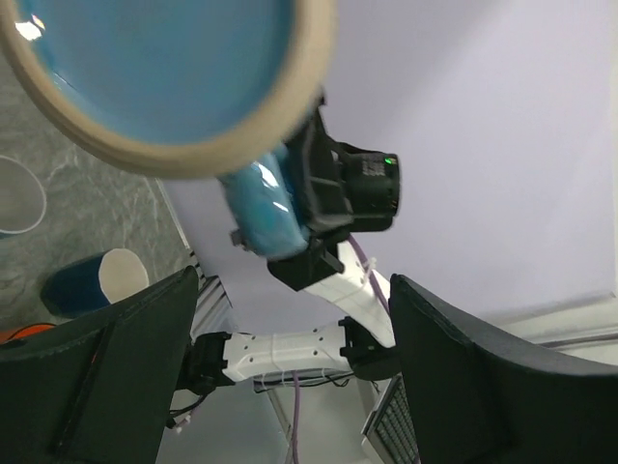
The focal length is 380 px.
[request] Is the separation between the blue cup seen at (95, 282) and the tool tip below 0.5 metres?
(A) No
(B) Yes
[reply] (B) Yes
